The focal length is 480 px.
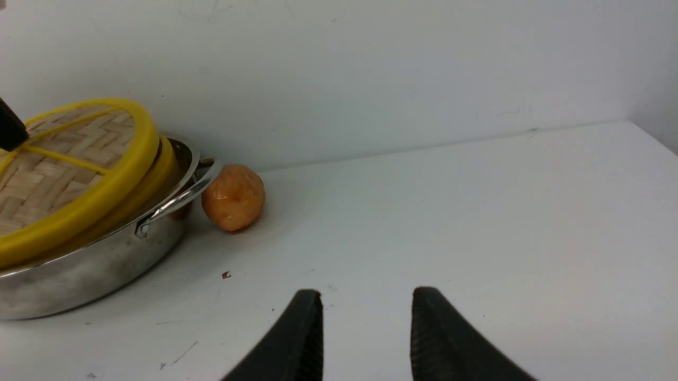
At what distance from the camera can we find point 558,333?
31.6cm

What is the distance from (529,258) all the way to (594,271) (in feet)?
0.150

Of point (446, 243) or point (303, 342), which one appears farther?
point (446, 243)

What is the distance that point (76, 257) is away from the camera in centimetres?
37.4

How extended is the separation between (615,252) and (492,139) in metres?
0.231

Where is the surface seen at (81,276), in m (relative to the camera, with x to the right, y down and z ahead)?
(-0.215, 0.062, 0.389)

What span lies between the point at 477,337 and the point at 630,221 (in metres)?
0.373

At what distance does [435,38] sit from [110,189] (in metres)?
0.353

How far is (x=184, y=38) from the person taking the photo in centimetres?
52.2

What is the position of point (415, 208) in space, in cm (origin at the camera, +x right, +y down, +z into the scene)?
(6.5, 0.9, 46.9)

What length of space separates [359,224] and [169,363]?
0.203 m

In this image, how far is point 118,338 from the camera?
0.381 m

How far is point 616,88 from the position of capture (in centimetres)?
54.5

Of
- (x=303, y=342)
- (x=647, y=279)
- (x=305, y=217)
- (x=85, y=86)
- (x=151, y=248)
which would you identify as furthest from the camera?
(x=85, y=86)

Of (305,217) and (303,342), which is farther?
(305,217)

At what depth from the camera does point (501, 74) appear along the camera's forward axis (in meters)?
0.538

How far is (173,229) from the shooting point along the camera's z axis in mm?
452

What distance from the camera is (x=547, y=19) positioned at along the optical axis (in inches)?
19.81

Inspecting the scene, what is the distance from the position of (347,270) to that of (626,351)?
0.207 m

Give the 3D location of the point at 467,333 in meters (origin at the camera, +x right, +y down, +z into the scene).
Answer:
(0.022, 0.026, 0.091)

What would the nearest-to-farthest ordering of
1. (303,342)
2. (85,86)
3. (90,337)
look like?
(303,342)
(90,337)
(85,86)

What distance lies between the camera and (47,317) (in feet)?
1.371
